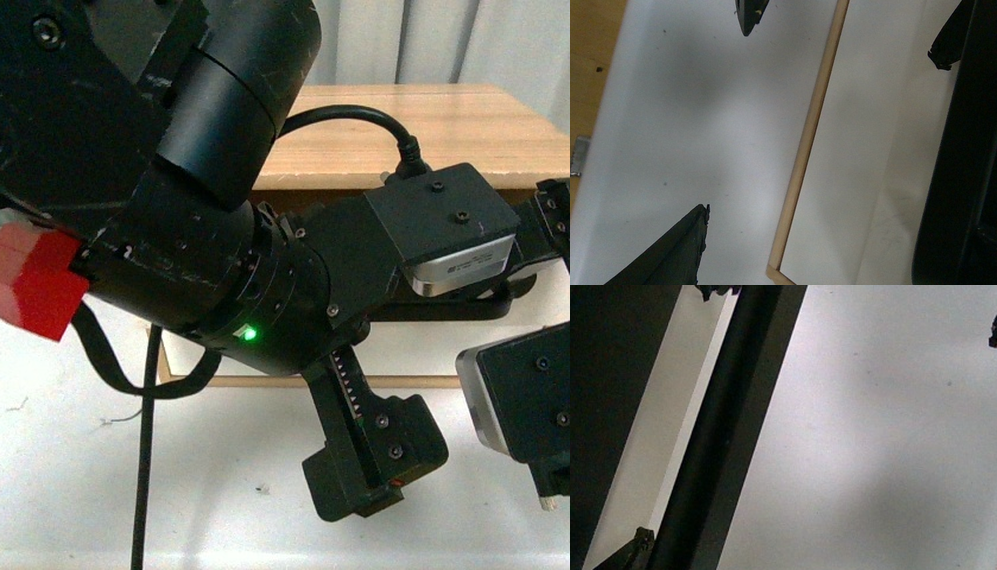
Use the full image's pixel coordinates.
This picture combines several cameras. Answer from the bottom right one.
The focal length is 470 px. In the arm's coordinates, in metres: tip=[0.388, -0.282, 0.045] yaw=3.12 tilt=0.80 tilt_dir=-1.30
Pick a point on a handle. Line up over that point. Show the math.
Handle: pixel (738, 424)
Going straight down, the gripper lands at: (883, 548)
Offset right in the picture ≈ -0.014 m
Offset up in the picture ≈ 0.020 m
Picture right, in the arm's axes = (cos(yaw), sin(yaw)) = (cos(3.12), sin(3.12)) = (-1.000, 0.022)
Picture up, in the arm's axes = (-sin(yaw), cos(yaw)) = (-0.022, -1.000)
Move = offset right × picture right + offset up × picture up = -0.014 × (-1.000, 0.022) + 0.020 × (-0.022, -1.000) = (0.014, -0.020) m
Goal = tip + move = (0.388, -0.282) + (0.014, -0.020) = (0.402, -0.302) m
Length of the move = √(0.014² + (-0.020)²) = 0.024 m
Lined up before the move (within 0.02 m)? 0.024 ≥ 0.02, so no
